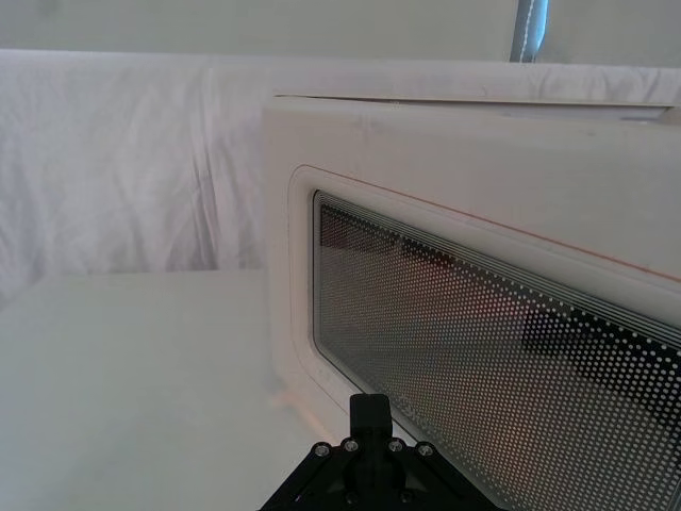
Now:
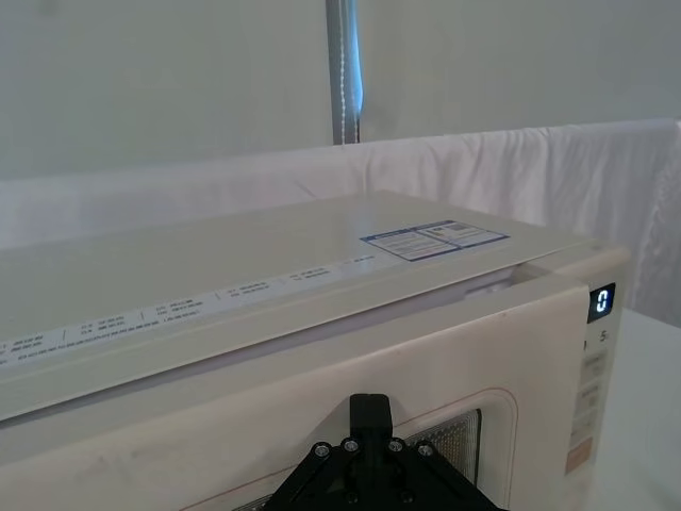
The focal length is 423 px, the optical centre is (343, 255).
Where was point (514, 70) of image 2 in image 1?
out of view
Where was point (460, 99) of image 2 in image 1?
[644, 45]
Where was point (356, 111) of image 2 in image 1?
[536, 47]
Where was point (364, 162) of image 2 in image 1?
[540, 78]
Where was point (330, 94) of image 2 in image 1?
[514, 29]
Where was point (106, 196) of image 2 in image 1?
[348, 73]
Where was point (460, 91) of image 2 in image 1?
[647, 36]
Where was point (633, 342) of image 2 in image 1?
out of view
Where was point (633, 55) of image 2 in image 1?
out of view
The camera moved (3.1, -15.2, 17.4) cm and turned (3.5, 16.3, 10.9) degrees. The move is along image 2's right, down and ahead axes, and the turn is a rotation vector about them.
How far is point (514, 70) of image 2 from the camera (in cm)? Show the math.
In image 1: out of view, so can't triangulate
Estimated depth ≈ 95.0 cm
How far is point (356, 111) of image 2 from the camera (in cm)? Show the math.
In image 1: (536, 47)
Lens distortion: small
Without the rotation = (536, 47) rotated by (-3.5, -16.3, -10.9) degrees = (366, 72)
Shift in y = 72 - 111 = -39 px
Pixels from centre = 72 - 255 = -183 px
Depth = (focal length · move down - pixels from centre · move ahead) / shift = (423 · (-15.2) - (-183) · 17.4) / (-39) = (-6429.6 - (-3184.2)) / (-39) = -3245.4 / (-39) = 83.2 cm
